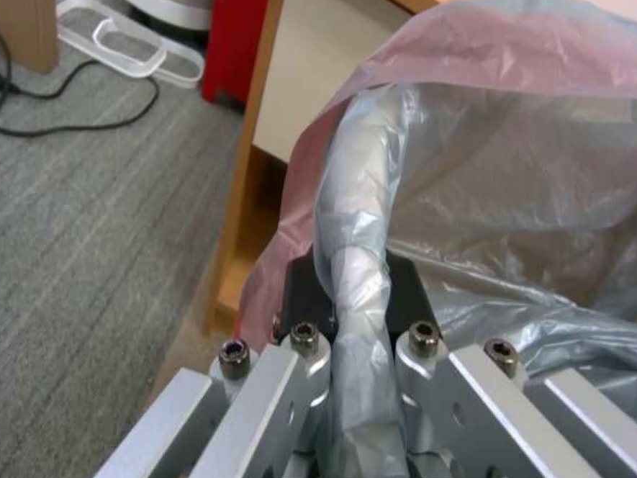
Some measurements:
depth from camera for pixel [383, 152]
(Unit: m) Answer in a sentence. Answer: It's 0.10 m away.
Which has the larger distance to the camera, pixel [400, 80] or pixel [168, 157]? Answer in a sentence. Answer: My answer is pixel [168, 157].
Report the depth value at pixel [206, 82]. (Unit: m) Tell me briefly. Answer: Close to 0.86 m.
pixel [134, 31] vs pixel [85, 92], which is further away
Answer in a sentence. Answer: Pixel [134, 31] is further.
